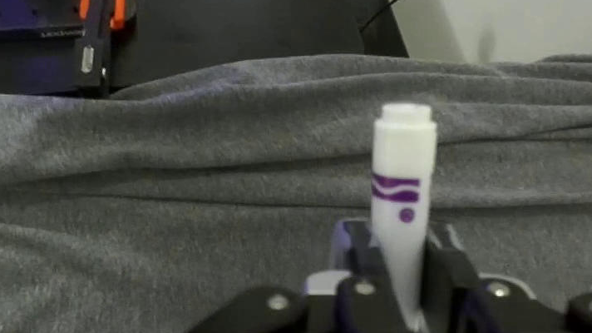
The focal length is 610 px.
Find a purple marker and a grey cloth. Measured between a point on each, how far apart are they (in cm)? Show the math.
Purple marker: pixel (403, 138), depth ≈ 15.0 cm
Grey cloth: pixel (8, 236), depth ≈ 33.7 cm
Gap across the image ≈ 18.6 cm
Depth gap = 33.7 - 15.0 = 18.7 cm
Total distance = √(gap across the image² + depth gap²) = √(18.6² + 18.7²) = 26.4 cm
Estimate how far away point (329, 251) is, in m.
0.365
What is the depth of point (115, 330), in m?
0.328
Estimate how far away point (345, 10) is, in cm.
45.4
